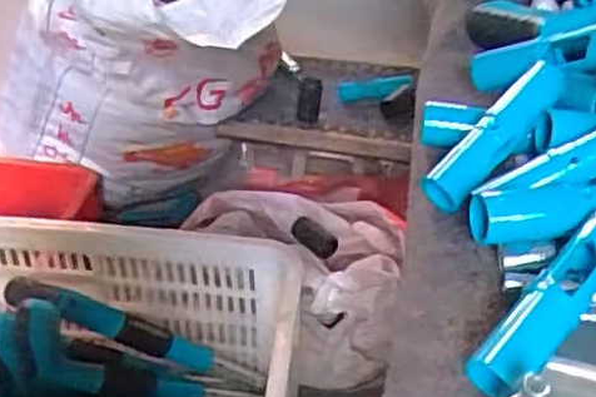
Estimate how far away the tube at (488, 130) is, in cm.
52.4
